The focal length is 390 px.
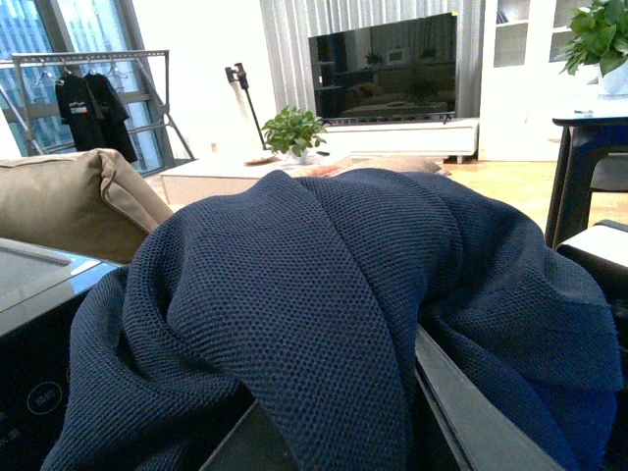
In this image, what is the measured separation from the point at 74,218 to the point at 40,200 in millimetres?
67

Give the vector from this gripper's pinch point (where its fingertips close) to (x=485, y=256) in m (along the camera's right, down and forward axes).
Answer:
(0.037, -0.014, 0.005)

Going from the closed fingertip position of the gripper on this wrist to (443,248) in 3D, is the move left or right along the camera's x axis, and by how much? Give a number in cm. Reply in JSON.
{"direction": "right", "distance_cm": 2.0}

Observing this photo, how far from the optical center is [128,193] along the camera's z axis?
614mm

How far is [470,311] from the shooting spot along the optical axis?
97 millimetres

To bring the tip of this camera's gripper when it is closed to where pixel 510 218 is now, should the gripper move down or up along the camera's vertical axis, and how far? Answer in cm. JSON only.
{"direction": "up", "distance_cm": 2.5}

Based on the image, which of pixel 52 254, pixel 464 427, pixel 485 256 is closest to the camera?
pixel 464 427

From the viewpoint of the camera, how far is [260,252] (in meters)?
0.073

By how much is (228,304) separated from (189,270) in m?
0.013

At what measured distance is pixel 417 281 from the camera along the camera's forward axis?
0.262 ft

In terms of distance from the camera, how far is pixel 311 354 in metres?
0.062

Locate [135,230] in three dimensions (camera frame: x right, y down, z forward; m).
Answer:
(-0.291, -0.018, 0.640)

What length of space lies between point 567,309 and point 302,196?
0.228 ft

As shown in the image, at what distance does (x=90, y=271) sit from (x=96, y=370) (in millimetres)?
245

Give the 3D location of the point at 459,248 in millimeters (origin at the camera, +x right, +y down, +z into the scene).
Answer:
(37, 2, 99)

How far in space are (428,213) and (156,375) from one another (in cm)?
6.9

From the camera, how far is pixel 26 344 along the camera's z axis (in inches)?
8.67

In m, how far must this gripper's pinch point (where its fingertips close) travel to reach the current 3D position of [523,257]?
0.048

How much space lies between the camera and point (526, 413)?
8.9cm

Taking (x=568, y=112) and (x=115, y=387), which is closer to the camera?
(x=115, y=387)

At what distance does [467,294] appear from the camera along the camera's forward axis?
0.103m

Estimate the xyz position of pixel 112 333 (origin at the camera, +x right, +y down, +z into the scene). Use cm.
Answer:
(-4.5, 2.0, 8.6)

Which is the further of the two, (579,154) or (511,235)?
(579,154)

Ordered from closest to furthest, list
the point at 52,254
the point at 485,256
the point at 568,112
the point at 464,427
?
1. the point at 464,427
2. the point at 485,256
3. the point at 52,254
4. the point at 568,112

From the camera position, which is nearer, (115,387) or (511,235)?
(115,387)

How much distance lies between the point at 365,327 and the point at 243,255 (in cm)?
2.6

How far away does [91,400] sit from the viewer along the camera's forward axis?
0.072 metres
